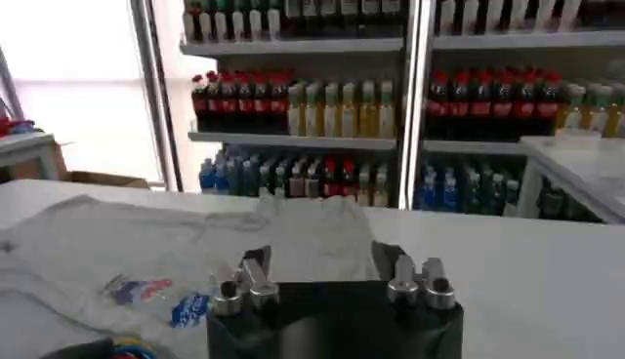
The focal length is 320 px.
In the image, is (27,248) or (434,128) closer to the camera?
(27,248)

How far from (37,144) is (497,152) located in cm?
162.1

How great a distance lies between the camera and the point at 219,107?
1353 mm

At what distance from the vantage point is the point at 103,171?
8.033ft

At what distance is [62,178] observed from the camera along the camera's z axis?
2367 millimetres

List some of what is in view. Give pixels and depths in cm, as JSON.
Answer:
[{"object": "shirt", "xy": [146, 244], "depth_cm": 44.9}]

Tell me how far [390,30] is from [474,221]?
3.019 feet

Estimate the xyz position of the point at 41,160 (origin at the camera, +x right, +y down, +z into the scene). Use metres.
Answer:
(-0.989, -0.091, 1.151)

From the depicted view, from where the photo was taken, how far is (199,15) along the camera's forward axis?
127.6 centimetres

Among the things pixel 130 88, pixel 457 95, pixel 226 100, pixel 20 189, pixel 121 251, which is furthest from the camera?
pixel 130 88

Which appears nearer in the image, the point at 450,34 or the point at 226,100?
the point at 450,34

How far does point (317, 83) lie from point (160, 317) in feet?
3.79

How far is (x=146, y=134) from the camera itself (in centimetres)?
223.5

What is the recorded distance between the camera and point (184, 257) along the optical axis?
41.9 cm

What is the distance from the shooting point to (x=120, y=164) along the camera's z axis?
2387mm

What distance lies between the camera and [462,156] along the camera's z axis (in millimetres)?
1374

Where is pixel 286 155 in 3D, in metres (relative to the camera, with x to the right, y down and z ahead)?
(-0.143, -0.145, 1.560)

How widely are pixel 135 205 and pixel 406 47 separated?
0.92 m
